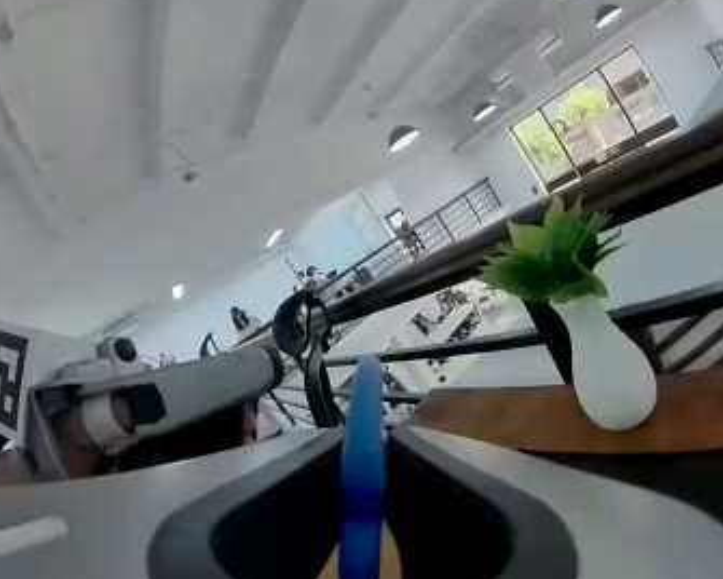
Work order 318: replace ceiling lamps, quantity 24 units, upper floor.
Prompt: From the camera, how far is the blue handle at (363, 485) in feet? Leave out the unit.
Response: 0.3

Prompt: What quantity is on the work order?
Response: The work order lists 24 units.

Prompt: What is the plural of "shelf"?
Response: Shelves

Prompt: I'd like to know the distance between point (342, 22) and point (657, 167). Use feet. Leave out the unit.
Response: 15.0

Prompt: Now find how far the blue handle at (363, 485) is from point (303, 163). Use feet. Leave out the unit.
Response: 18.5

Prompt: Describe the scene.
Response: This is a tilted view of a bright, white indoor space with a high ceiling, dark railings and a large window. A gripper is at the bottom of the view with a long blue object between its jaws. A white vase of green leaves stands on a brown wooden surface to the right.

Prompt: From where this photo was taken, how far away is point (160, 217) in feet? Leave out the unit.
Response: 13.8

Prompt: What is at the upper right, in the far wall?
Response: It is a large window with dark frames.

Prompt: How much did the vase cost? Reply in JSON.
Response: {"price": null, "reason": "The photo doesn't show what the vase cost."}

